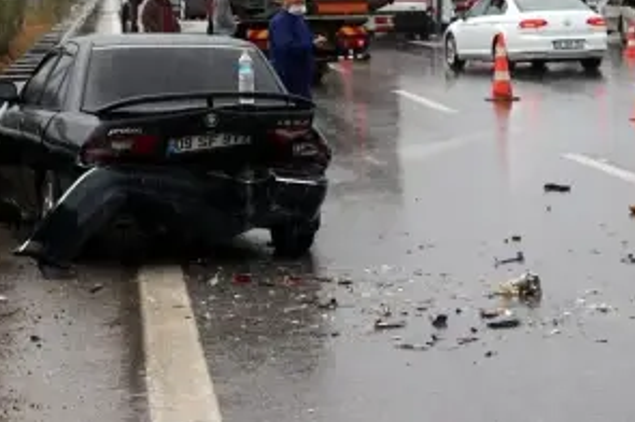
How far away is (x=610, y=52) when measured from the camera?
37.6 m

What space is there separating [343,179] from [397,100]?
31.2ft

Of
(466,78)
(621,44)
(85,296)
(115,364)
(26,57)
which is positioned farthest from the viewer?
(621,44)

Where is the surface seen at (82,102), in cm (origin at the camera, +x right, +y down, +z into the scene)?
(-146, -67, 1110)

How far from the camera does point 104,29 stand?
1829 inches

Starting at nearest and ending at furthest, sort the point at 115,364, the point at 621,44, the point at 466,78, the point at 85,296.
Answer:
the point at 115,364 < the point at 85,296 < the point at 466,78 < the point at 621,44

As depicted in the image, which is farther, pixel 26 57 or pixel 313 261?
pixel 26 57

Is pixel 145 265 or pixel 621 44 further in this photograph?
pixel 621 44

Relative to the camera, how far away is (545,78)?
1128 inches

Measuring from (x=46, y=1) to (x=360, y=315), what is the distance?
173ft

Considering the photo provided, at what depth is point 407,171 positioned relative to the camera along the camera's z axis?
52.8 ft

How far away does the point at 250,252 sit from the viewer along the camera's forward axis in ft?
37.6

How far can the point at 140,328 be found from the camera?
899 cm

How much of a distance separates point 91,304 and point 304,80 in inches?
281

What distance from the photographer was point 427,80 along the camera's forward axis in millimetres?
28863

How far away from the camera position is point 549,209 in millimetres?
13196

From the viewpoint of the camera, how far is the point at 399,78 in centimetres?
2979

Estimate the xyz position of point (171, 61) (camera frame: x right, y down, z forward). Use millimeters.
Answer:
(-949, -969, 11577)

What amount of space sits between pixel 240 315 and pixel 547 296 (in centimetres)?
168

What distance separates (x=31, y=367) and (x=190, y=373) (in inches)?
30.1

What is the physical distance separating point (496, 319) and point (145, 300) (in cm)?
198

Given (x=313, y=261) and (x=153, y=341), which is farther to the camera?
(x=313, y=261)

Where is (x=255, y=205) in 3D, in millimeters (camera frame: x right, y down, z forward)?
(-370, -32, 10622)
